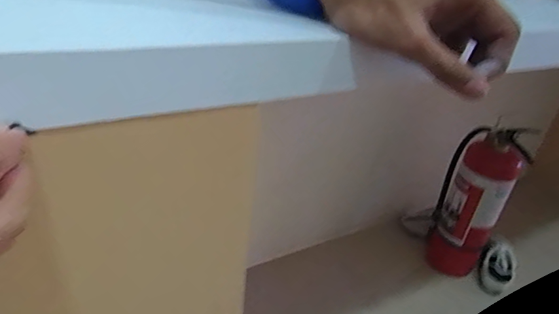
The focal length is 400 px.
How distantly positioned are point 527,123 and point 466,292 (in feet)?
1.552

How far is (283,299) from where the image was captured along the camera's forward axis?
3.328 ft

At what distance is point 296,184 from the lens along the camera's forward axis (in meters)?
1.124

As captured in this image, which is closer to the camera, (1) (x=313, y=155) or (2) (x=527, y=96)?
(2) (x=527, y=96)

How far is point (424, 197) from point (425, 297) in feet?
0.973

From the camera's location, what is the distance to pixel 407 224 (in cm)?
125.8

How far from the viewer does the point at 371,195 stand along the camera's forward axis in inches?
41.69

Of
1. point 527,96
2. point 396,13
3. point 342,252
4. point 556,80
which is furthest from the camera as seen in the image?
point 342,252

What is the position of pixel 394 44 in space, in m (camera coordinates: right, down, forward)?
(0.074, -0.073, 0.257)

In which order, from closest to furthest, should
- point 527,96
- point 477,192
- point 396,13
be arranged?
point 396,13 → point 527,96 → point 477,192

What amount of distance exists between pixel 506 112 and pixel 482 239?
14.73 inches

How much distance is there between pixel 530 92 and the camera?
33.99 inches

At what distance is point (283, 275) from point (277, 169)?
291 millimetres

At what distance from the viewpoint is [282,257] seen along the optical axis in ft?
3.741

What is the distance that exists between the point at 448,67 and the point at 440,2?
4.2 centimetres

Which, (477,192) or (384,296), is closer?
(477,192)

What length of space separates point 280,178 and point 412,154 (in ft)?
1.140

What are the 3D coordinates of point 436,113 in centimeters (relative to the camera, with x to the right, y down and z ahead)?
(43.9, -12.1, 111.1)

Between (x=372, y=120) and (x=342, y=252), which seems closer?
(x=372, y=120)

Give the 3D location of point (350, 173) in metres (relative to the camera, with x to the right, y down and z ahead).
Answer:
(0.188, 0.043, 1.055)

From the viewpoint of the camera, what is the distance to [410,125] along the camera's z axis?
0.930 metres

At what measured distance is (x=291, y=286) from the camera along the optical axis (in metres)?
1.056

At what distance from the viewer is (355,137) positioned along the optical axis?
1.010m
